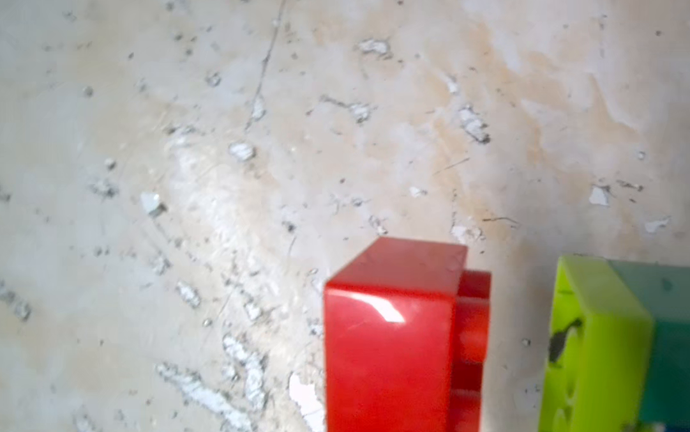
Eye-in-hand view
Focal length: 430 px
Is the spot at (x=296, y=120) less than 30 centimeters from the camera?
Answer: Yes
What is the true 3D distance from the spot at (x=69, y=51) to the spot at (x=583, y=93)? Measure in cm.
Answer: approx 18.2 centimeters
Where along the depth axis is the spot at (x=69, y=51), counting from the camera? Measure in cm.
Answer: Approximately 18.9 centimeters.
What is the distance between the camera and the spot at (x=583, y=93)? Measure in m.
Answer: It's 0.145 meters away.
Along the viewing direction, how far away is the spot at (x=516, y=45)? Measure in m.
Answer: It's roughly 0.152 meters from the lens.
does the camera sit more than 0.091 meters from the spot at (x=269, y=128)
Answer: Yes
